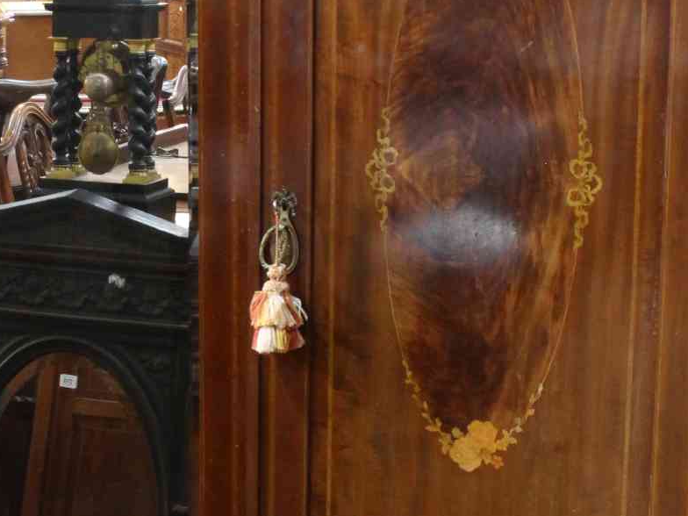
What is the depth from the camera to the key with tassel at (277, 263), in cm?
196.4
